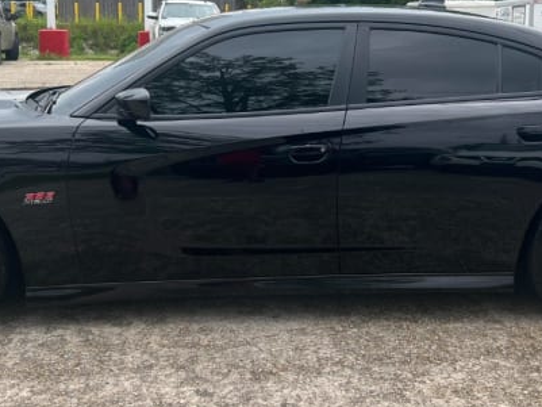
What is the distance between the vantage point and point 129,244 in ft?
11.0

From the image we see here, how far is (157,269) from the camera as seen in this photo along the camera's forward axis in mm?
3397

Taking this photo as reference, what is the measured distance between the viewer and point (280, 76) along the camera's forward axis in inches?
136

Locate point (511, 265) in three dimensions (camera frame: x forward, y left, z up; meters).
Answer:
(3.56, -1.11, -0.28)

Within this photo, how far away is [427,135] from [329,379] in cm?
115

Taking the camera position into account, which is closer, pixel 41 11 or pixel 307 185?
pixel 307 185

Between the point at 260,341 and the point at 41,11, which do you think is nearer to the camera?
the point at 260,341

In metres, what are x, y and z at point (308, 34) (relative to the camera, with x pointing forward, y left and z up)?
(3.49, -0.18, 0.79)

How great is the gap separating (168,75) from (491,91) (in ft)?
4.88

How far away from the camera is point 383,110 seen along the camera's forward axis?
3.42 m

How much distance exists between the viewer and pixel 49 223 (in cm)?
330

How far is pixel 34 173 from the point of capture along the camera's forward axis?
3269mm

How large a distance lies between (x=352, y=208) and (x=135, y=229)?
37.7 inches

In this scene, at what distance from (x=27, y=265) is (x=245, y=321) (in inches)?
40.4

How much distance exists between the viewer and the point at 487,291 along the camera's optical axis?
11.7 feet

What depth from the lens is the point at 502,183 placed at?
3.43m

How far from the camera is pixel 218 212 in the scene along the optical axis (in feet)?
10.9

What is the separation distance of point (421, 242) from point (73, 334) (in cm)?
162

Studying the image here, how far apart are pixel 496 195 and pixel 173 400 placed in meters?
1.68

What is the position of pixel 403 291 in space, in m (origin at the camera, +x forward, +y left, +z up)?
(3.53, -0.61, -0.40)

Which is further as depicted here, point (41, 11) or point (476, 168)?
point (41, 11)
